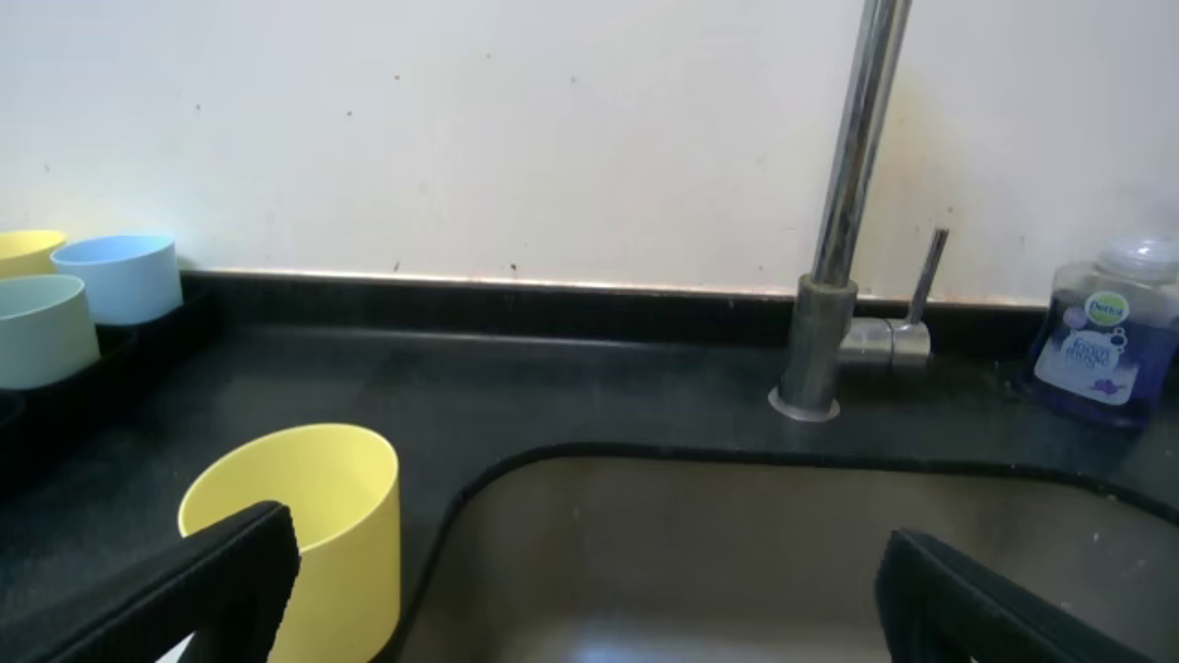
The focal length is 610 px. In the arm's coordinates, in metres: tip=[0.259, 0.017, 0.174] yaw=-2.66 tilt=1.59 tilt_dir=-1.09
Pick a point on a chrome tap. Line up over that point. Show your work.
Chrome tap: at (848, 203)
Spot straight below the gripper: below the image
Gap right in the image ≈ 0.155 m
Gap up in the image ≈ 0.297 m
Image right, in the arm's axes = (cos(yaw), sin(yaw)) = (cos(-2.66), sin(-2.66)) = (-0.886, -0.463)
Image up, in the arm's axes = (-sin(yaw), cos(yaw)) = (0.463, -0.886)
Move = gap right × image right + gap up × image up = 0.155 × (-0.886, -0.463) + 0.297 × (0.463, -0.886) = (0.000, -0.335) m
Target = tip + move = (0.259, 0.017) + (0.000, -0.335) = (0.259, -0.318) m
Length of the move = √(0.000² + (-0.335)²) = 0.335 m
Already lined up (within 0.02 m)? 0.335 ≥ 0.02, so no
